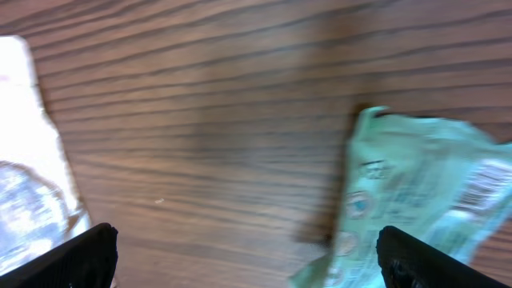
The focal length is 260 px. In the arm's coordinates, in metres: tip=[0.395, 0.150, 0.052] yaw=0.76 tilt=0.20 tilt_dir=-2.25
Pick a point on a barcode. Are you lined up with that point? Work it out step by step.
Barcode: pixel (491, 177)
Where the gripper would land: (274, 160)
Gap right in the image ≈ 0.093 m
Gap up in the image ≈ 0.014 m (measured in the arm's xy plane; from this camera angle, the point appears below the landing spot)
Image right, in the arm's axes = (cos(yaw), sin(yaw)) = (cos(0.76), sin(0.76)) = (0.725, 0.689)
Image up, in the arm's axes = (-sin(yaw), cos(yaw)) = (-0.689, 0.725)
Move = gap right × image right + gap up × image up = 0.093 × (0.725, 0.689) + 0.014 × (-0.689, 0.725) = (0.058, 0.074) m
New position = tip + move = (0.395, 0.150) + (0.058, 0.074) = (0.453, 0.224) m
Length of the move = √(0.058² + 0.074²) = 0.094 m
Lined up (within 0.02 m)? 0.094 ≥ 0.02, so no
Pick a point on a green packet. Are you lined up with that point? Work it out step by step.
Green packet: pixel (429, 177)
Where the gripper would land: (274, 160)
Gap right in the image ≈ 0.069 m
Gap up in the image ≈ 0.012 m (measured in the arm's xy plane; from this camera angle, the point appears below the landing spot)
Image right, in the arm's axes = (cos(yaw), sin(yaw)) = (cos(0.76), sin(0.76)) = (0.725, 0.689)
Image up, in the arm's axes = (-sin(yaw), cos(yaw)) = (-0.689, 0.725)
Move = gap right × image right + gap up × image up = 0.069 × (0.725, 0.689) + 0.012 × (-0.689, 0.725) = (0.042, 0.056) m
New position = tip + move = (0.395, 0.150) + (0.042, 0.056) = (0.437, 0.206) m
Length of the move = √(0.042² + 0.056²) = 0.070 m
Lined up (within 0.02 m)? 0.070 ≥ 0.02, so no
